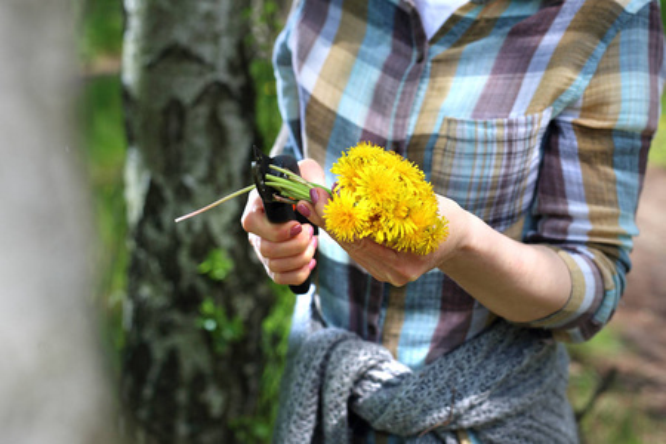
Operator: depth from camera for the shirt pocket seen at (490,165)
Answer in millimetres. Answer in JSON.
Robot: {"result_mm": 1011}
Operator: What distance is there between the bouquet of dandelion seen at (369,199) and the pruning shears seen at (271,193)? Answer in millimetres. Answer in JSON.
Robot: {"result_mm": 122}
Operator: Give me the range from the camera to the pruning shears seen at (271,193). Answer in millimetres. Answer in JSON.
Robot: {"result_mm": 921}
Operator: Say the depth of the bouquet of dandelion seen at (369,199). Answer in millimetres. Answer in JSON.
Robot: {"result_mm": 837}
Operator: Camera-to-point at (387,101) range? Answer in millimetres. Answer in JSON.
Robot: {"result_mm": 1066}
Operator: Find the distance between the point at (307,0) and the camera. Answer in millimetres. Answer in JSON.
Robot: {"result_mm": 1140}
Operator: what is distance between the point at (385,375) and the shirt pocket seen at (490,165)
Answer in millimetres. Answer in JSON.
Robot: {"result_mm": 254}
